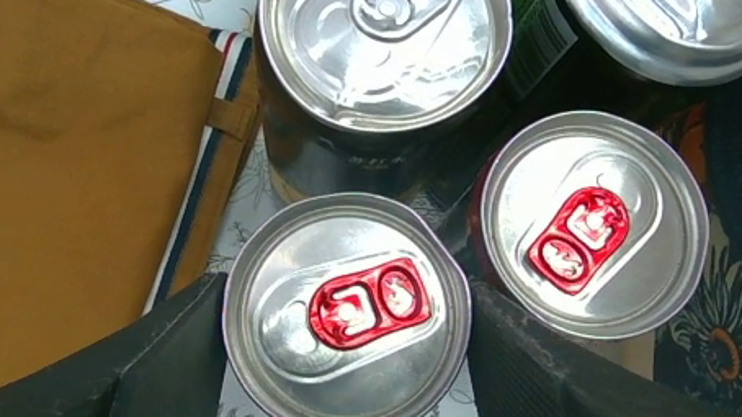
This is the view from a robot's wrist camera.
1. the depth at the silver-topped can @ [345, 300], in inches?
about 4.9 inches
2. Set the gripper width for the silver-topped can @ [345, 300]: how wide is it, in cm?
about 4.7 centimeters
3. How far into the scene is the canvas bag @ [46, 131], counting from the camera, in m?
about 0.243 meters
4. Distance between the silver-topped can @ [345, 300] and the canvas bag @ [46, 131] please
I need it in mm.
about 172 millimeters
